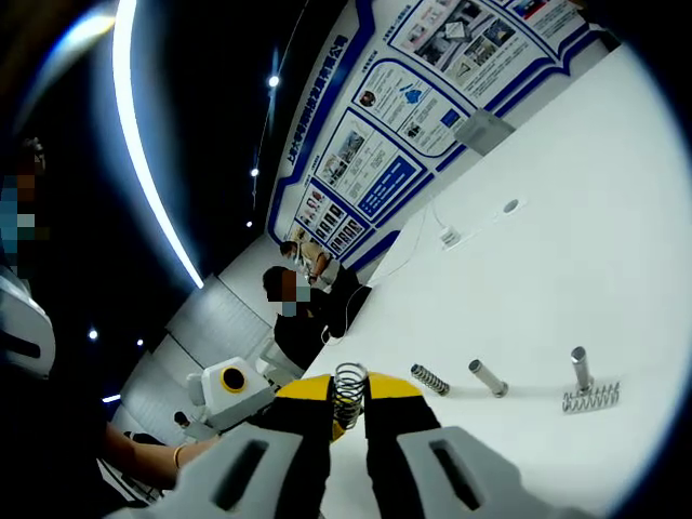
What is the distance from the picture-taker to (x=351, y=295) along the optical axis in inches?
31.70

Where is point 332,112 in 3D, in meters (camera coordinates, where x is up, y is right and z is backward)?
(1.722, -0.194, -2.112)

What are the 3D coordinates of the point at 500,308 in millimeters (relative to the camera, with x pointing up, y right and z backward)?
(-52, 191, -241)

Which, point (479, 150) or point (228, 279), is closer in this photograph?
point (479, 150)

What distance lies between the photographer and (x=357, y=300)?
81.5 centimetres

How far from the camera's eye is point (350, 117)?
6.751 feet

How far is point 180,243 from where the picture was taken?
2.311m

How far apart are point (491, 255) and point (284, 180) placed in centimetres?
353.9

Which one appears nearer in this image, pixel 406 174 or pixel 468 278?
pixel 468 278

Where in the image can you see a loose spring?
(589, 399)

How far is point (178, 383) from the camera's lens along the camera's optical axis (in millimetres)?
3198

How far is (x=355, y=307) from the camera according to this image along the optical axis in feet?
2.622

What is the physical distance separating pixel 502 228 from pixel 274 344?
1437mm

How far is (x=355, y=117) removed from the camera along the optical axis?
2037 mm

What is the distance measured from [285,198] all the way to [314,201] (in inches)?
25.13

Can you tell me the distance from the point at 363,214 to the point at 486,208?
104.43 inches

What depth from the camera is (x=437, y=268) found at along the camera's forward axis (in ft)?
1.614
